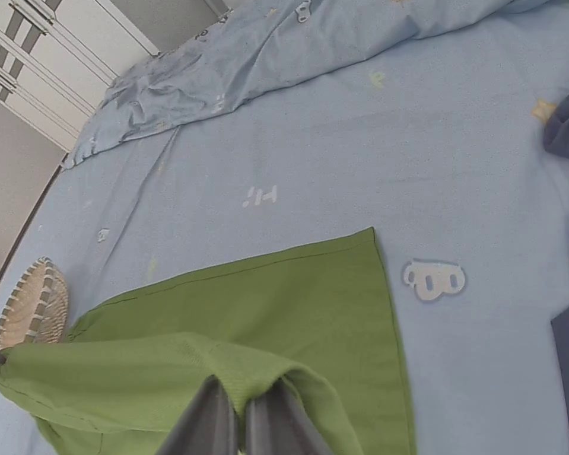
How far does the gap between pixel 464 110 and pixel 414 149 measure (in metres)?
0.074

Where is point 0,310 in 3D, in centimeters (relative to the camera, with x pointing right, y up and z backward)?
(-93.2, -29.4, -74.0)

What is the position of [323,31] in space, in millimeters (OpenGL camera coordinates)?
(72, 312, -445)

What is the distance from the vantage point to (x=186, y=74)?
63.9 cm

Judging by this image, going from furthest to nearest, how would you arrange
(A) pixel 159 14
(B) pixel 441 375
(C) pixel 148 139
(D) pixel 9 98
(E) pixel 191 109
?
1. (D) pixel 9 98
2. (A) pixel 159 14
3. (C) pixel 148 139
4. (E) pixel 191 109
5. (B) pixel 441 375

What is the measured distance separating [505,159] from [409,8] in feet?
0.872

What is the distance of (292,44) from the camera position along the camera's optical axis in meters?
0.476

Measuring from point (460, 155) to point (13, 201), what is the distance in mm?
3695

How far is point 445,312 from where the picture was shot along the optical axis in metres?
0.229

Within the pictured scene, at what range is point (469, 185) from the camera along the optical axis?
10.45 inches

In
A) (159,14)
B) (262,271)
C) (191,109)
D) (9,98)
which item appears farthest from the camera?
(9,98)

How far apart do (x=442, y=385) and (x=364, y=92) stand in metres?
0.354

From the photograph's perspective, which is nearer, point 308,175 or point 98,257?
point 308,175

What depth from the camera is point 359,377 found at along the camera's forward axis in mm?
230

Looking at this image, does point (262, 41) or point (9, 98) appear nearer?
point (262, 41)

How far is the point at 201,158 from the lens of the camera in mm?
524

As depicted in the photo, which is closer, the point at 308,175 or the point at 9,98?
the point at 308,175

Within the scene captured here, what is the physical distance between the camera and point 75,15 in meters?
0.950

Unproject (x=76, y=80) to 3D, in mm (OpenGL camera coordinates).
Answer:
(-1111, 810, -1327)

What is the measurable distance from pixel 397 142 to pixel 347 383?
249 mm

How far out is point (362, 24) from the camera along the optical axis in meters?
0.412

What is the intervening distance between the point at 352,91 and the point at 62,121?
84.06 inches

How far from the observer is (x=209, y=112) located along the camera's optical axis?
581 millimetres
